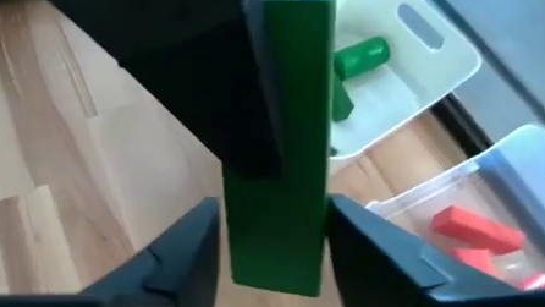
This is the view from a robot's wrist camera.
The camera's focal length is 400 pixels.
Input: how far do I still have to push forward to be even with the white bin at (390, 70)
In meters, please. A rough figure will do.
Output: Roughly 0.33 meters ahead of the tips.
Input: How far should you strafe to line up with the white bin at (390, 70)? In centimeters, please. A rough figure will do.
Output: 15 centimeters right, approximately.
